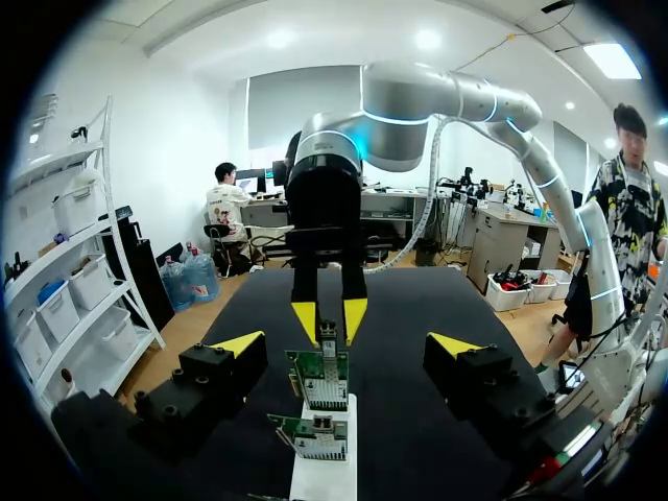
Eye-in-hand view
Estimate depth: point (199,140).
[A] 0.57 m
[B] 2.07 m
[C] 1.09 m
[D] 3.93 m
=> [B] 2.07 m
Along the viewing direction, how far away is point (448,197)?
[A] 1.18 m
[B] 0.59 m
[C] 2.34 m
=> [C] 2.34 m
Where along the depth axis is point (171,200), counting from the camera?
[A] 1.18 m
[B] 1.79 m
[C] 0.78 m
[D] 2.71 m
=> [B] 1.79 m
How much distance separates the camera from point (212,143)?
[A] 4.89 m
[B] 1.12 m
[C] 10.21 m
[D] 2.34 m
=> [D] 2.34 m
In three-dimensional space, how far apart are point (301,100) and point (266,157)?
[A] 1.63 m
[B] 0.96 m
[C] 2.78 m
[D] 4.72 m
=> [B] 0.96 m
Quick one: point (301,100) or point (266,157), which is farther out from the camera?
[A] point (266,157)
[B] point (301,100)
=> [A] point (266,157)
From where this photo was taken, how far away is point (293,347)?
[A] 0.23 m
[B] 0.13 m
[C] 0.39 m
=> [C] 0.39 m
